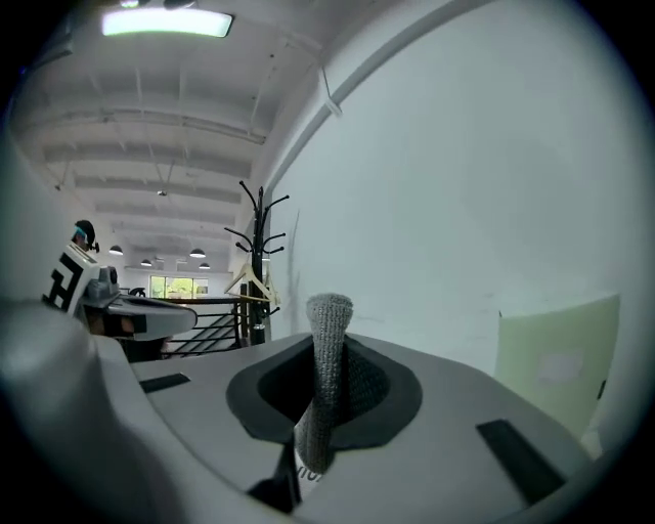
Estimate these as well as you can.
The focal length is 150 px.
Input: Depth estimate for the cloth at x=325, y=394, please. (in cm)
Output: 7.8cm.
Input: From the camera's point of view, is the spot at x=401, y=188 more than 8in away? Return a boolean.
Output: True
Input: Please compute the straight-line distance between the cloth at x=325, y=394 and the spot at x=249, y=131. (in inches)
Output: 118.7in.
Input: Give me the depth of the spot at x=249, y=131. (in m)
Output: 1.865m.
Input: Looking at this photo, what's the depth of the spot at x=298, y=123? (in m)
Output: 1.075m.
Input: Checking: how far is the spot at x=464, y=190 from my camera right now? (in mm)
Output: 272mm.
